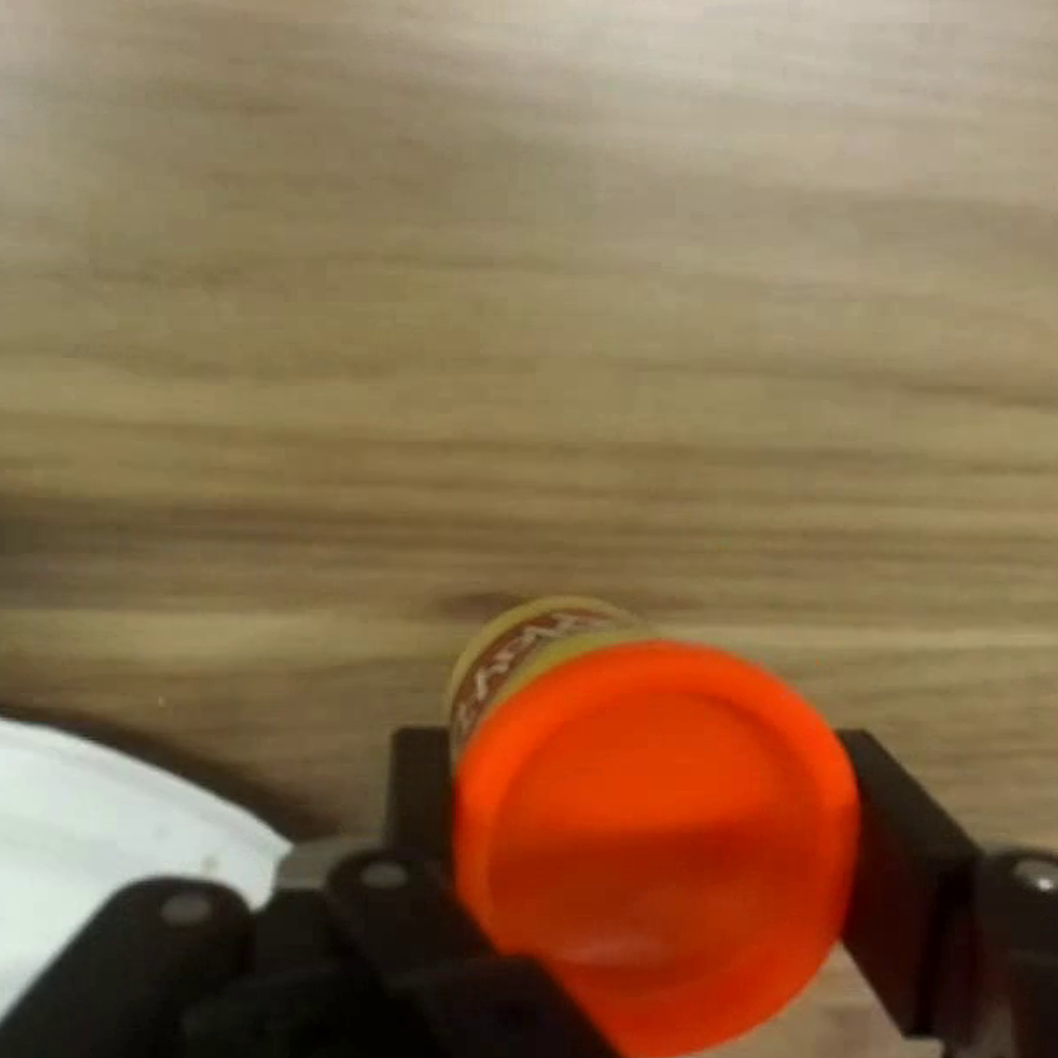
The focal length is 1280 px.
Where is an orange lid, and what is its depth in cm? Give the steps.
Position in the image: (655, 809)
Opposite edges: (507, 701), (820, 966)
Span in pixels = √((820 − 507)² + (966 − 701)²) = 410 px
Actual span ≈ 5.1 cm
Depth = focal length × actual span / span in pixels = 1280 × 5.1 / 410 = 15.9 cm
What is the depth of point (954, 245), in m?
0.203
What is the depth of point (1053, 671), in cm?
23.1
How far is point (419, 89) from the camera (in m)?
0.189
